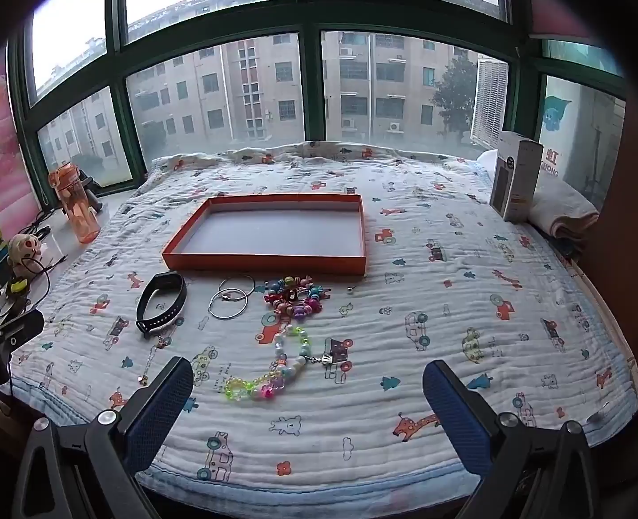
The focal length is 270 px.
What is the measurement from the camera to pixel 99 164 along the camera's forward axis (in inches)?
29.94

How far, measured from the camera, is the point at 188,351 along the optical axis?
0.269 meters

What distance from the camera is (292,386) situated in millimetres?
237

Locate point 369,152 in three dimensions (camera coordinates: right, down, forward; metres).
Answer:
(0.143, -0.304, 0.727)

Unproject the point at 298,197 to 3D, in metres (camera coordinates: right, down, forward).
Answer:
(-0.039, -0.118, 0.511)

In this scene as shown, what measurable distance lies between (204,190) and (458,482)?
2.356 feet

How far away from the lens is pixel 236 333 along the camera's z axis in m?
0.291

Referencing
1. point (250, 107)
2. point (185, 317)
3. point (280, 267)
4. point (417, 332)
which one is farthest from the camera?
point (250, 107)

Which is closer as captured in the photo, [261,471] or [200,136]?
[261,471]

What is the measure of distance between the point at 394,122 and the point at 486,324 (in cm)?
63.9

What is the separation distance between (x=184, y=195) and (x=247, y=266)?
1.232ft

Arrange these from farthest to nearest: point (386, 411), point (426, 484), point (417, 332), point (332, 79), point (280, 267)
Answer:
point (332, 79) > point (280, 267) > point (417, 332) > point (386, 411) > point (426, 484)

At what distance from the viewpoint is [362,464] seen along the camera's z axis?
171 millimetres

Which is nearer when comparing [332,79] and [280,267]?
[280,267]

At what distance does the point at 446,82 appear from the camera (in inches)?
24.11

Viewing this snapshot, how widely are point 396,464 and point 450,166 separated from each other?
74.1 centimetres

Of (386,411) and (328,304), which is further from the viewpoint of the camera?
(328,304)

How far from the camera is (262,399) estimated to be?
22.5 centimetres

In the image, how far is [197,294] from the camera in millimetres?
345

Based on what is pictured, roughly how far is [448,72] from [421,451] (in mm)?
869

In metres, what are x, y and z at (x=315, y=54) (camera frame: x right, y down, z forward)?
(-0.001, -0.538, 0.570)

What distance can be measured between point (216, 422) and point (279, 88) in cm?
78.0

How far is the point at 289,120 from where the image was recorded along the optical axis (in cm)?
72.2
